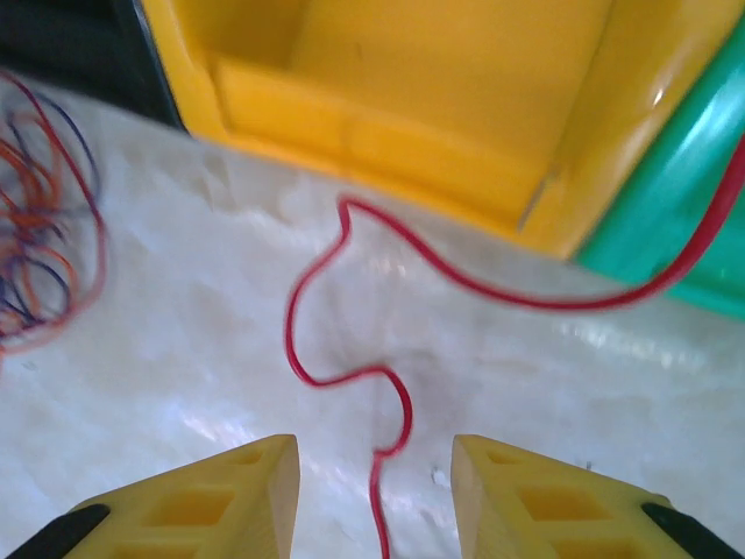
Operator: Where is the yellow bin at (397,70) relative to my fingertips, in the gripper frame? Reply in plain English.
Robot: It's 8 millimeters right, 70 millimeters up and 103 millimeters forward.
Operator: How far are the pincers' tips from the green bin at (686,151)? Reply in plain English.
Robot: Distance is 86 millimeters.
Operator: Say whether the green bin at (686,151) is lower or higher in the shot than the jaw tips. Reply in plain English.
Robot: The green bin at (686,151) is higher in the shot.
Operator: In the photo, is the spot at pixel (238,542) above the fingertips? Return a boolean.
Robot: False.
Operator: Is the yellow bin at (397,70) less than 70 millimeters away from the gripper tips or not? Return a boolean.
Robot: false
